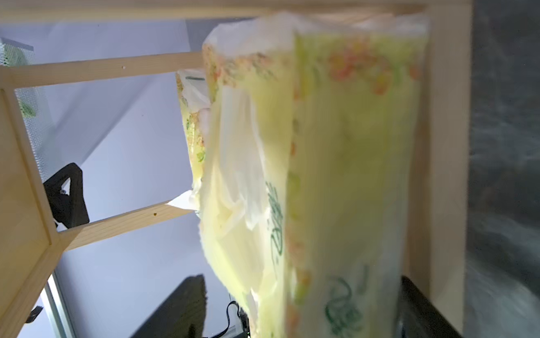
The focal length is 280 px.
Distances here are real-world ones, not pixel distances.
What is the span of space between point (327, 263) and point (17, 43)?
0.651m

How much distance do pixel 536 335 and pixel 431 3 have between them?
0.096 meters

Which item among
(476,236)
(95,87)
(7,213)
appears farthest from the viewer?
(95,87)

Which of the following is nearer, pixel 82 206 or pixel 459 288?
pixel 459 288

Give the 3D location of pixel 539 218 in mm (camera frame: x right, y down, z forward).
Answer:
(74, 13, 72)

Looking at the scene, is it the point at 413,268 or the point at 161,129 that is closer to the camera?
the point at 413,268

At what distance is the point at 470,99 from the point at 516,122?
0.014 metres

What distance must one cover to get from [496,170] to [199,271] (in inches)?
33.09

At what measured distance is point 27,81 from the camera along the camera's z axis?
27.3cm

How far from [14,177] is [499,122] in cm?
34.0

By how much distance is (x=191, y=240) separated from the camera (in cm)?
79.7

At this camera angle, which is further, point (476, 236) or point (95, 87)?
point (95, 87)

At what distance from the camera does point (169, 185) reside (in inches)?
29.12

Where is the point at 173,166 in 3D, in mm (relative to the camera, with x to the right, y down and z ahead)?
(-242, -10, 731)

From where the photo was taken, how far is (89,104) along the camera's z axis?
0.635 meters

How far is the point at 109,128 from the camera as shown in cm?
66.1

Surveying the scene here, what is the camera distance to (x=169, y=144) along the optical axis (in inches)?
28.02

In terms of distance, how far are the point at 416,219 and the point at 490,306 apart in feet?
0.133

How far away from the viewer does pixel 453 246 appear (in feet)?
0.303

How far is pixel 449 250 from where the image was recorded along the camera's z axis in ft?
0.301

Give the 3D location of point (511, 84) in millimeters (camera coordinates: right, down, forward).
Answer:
(66, -21, 68)

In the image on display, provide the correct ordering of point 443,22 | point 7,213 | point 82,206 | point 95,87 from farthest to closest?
1. point 95,87
2. point 82,206
3. point 7,213
4. point 443,22

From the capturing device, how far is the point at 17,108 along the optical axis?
267 millimetres
